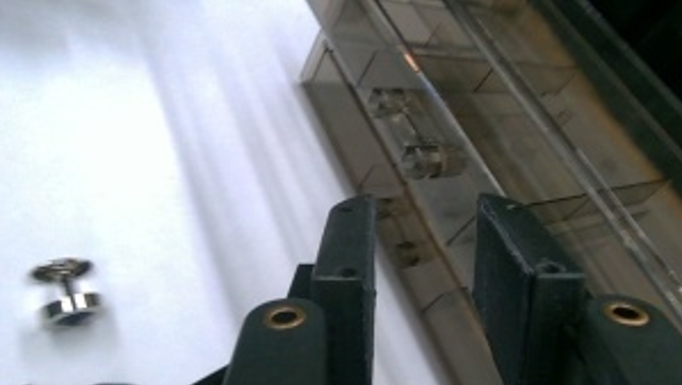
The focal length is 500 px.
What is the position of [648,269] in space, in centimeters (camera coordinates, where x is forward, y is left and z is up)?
(12.5, -8.2, -2.1)

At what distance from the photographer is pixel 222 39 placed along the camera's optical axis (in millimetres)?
292

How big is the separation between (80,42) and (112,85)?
0.098ft

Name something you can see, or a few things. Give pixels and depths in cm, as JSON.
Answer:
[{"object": "spool-shaped stud", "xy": [67, 292], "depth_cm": 17.4}, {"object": "box", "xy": [539, 133], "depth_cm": 16.4}]

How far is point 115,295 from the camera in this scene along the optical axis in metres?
0.182

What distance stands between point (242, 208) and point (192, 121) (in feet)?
0.174

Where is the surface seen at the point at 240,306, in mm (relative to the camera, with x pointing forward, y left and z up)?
(197, 39, -45)

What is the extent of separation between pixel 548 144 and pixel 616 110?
0.404 feet

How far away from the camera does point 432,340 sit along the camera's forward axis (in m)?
0.217

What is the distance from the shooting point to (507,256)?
0.081m

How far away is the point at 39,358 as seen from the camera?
0.162 meters

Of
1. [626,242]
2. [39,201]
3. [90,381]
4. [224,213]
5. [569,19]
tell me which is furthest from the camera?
[569,19]

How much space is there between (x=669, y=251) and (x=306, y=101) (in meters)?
0.205

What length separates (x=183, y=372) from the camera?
6.89 inches

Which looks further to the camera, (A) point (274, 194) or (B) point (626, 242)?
(A) point (274, 194)

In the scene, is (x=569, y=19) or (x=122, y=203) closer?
(x=122, y=203)

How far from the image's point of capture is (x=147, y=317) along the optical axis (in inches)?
7.15

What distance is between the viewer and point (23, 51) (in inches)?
9.12
